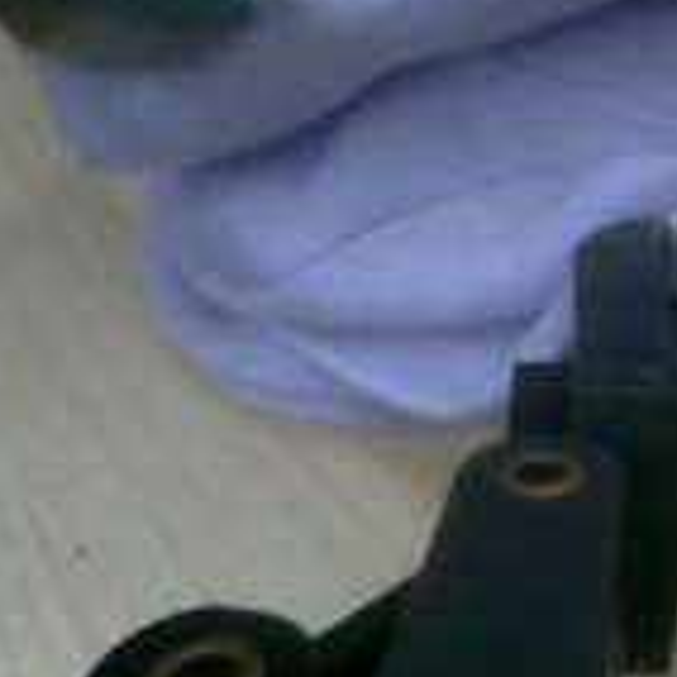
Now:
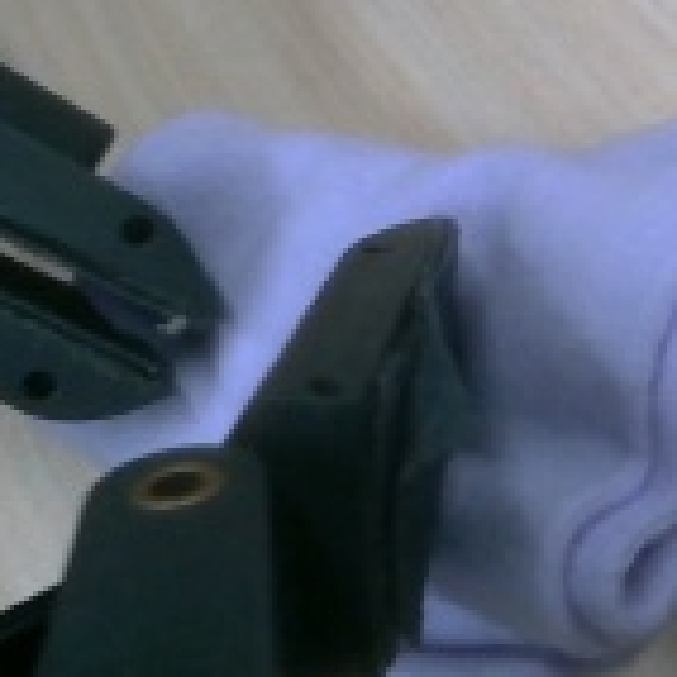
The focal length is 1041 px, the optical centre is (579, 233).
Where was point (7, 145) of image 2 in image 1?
moved
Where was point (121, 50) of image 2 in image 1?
out of view
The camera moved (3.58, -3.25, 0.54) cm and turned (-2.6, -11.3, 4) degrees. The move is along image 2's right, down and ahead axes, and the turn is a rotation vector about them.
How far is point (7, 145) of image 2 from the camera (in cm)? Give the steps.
In image 1: it moved, so can't triangulate
Estimated depth ≈ 9.6 cm
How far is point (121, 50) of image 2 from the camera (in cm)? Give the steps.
In image 1: out of view, so can't triangulate
Estimated depth ≈ 15.7 cm
